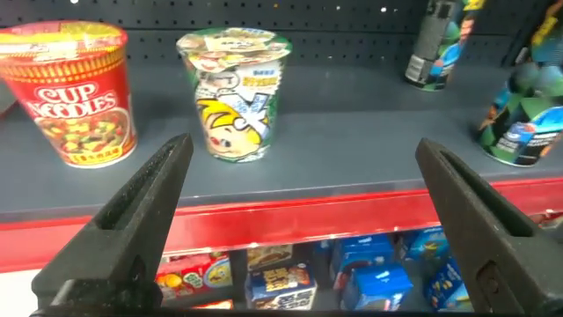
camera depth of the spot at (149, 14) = 402 mm
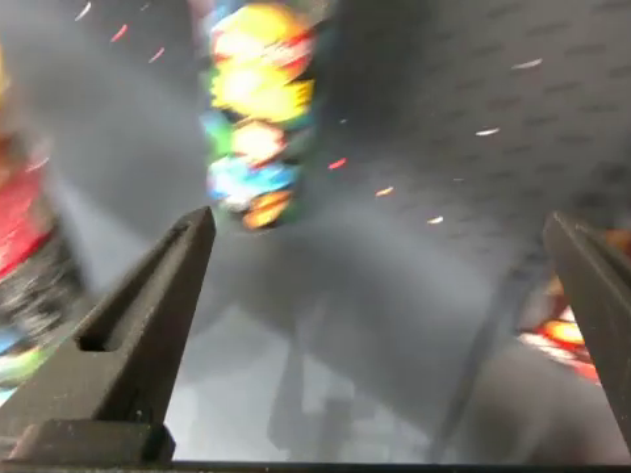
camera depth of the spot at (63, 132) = 420 mm
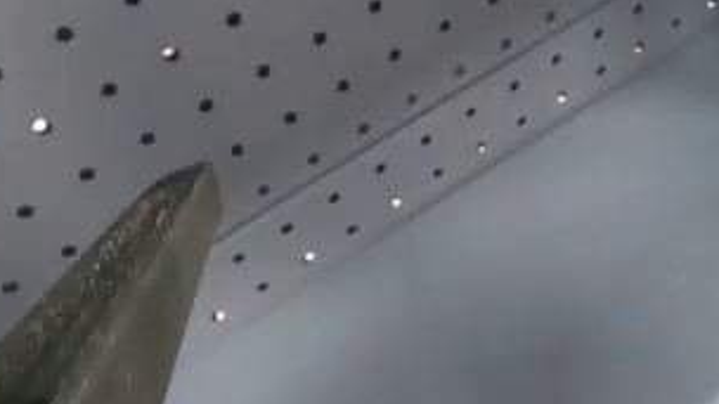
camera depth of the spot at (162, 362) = 107 mm
